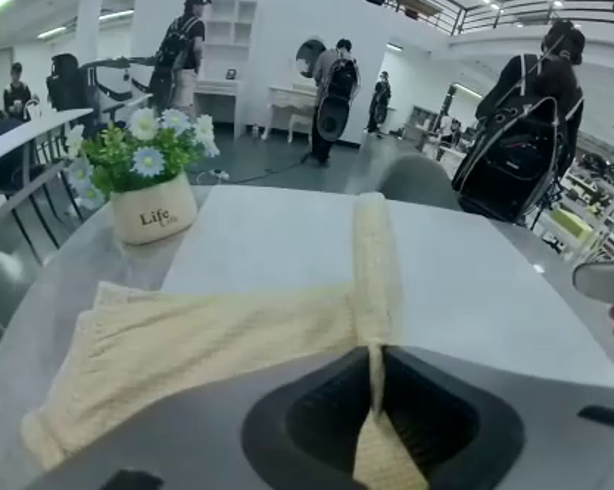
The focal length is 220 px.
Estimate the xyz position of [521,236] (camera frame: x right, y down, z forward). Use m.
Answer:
(0.643, -0.022, 0.471)

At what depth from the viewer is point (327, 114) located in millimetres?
2217

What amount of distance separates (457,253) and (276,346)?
1.211 ft

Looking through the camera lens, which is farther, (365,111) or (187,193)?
(365,111)

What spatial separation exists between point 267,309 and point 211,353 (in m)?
0.076

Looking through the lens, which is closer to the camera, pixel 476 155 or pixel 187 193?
pixel 187 193

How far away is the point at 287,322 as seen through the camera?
0.245m

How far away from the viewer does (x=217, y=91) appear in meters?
2.717

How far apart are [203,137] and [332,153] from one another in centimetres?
315.1

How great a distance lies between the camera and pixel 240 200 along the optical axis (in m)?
0.427

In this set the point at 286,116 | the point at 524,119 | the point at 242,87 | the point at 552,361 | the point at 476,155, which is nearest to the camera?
the point at 552,361

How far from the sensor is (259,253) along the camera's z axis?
0.327 meters

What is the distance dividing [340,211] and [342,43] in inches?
108.32

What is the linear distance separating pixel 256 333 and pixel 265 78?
371.4cm

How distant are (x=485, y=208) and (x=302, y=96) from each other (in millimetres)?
3025

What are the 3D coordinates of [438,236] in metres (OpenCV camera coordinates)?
(0.275, -0.018, 0.414)

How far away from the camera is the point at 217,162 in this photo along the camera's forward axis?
7.779 ft

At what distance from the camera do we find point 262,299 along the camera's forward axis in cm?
26.8

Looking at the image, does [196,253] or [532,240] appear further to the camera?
[532,240]

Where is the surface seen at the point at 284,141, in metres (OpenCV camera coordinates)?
(-0.383, -1.536, 3.247)

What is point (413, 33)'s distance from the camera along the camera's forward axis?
323.3 cm

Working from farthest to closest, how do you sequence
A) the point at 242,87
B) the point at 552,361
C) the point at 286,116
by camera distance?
the point at 286,116
the point at 242,87
the point at 552,361

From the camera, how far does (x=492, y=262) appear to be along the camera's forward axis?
1.175ft
